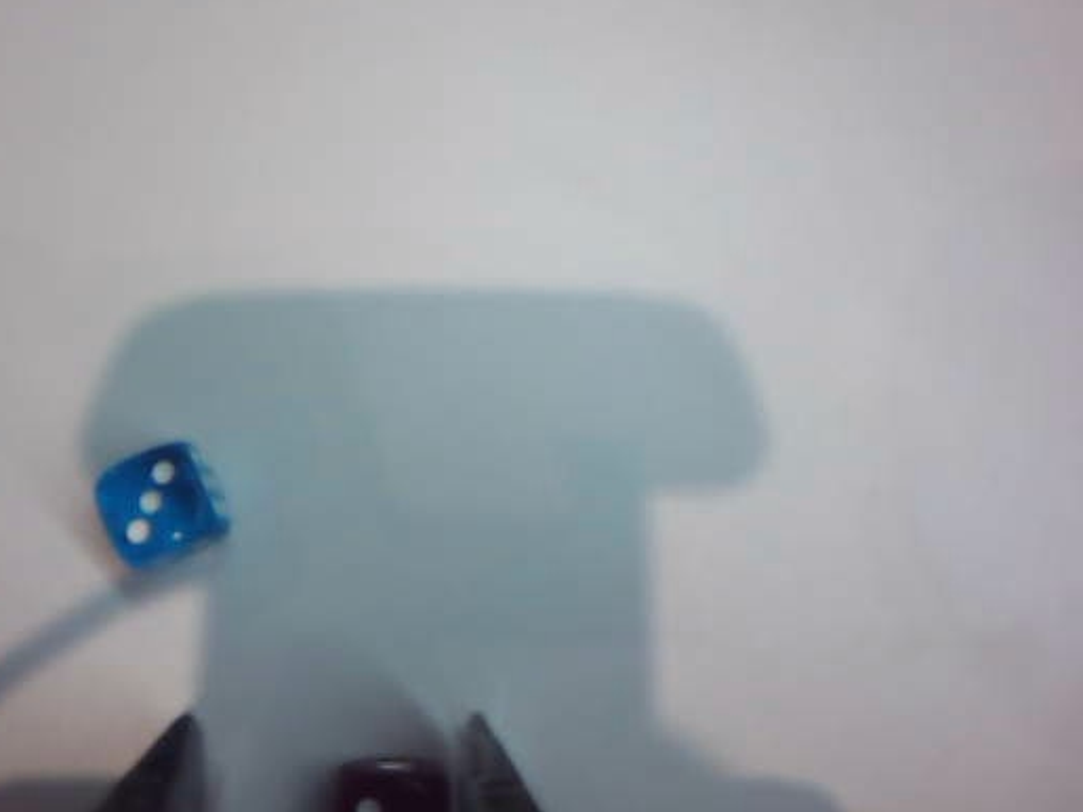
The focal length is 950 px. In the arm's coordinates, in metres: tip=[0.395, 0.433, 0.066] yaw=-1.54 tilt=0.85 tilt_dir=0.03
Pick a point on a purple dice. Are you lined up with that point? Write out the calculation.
Purple dice: pixel (383, 802)
Spot straight below the gripper: (347, 702)
Error right in the image ≈ 0.005 m
Error up in the image ≈ -0.010 m
Image right, in the arm's axes = (cos(yaw), sin(yaw)) = (cos(-1.54), sin(-1.54)) = (0.031, -1.000)
Image up, in the arm's axes = (-sin(yaw), cos(yaw)) = (1.000, 0.031)
Move = error right × image right + error up × image up = 0.005 × (0.031, -1.000) + (-0.010) × (1.000, 0.031) = (-0.010, -0.005) m
New position = tip + move = (0.395, 0.433) + (-0.010, -0.005) = (0.385, 0.428) m
Distance to move = √((-0.010)² + (-0.005)²) = 0.011 m
Lined up (within 0.02 m)? 0.011 < 0.02, so yes
